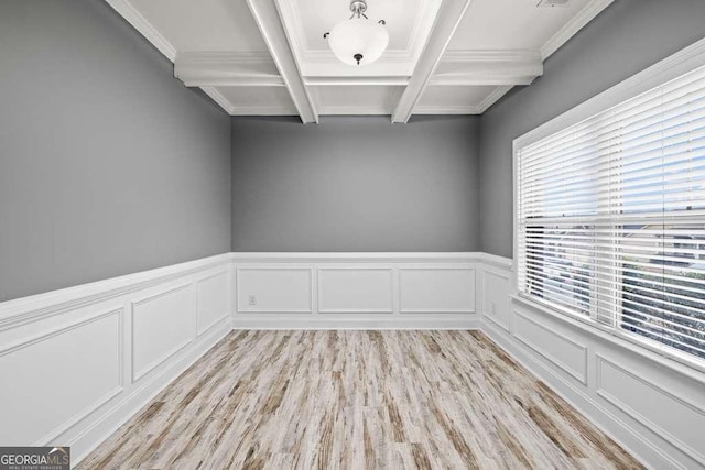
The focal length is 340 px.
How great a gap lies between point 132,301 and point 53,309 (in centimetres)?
65

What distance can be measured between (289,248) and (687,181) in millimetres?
3694

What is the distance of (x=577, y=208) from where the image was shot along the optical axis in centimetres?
254

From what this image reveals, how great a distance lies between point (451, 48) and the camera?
286cm

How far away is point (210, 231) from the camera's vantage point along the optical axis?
3.78 meters

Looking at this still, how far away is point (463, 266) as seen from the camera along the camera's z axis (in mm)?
4355

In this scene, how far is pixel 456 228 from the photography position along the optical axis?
4.38m

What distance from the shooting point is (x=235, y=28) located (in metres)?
2.57

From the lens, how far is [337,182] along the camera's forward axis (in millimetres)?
4367

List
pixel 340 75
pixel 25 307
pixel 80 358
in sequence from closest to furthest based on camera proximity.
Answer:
pixel 25 307 → pixel 80 358 → pixel 340 75

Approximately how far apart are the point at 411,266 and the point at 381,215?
768 mm

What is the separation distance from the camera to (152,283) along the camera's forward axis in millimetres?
2625

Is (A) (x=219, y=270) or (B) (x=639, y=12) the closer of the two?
(B) (x=639, y=12)

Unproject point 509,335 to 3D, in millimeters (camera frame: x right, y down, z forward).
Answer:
(1633, 1043, 3533)

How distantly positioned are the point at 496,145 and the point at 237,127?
3.18 metres

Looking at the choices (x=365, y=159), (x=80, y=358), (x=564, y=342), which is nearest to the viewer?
(x=80, y=358)

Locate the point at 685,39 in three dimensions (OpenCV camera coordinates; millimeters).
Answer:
(1673, -984, 1705)

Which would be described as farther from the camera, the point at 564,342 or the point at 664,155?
the point at 564,342

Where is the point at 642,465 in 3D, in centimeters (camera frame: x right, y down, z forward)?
(159, 126, 186)

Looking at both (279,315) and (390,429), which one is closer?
(390,429)

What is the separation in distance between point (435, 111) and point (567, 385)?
3257 mm

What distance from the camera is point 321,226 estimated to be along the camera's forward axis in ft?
14.4

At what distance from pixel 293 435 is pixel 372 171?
10.2 feet
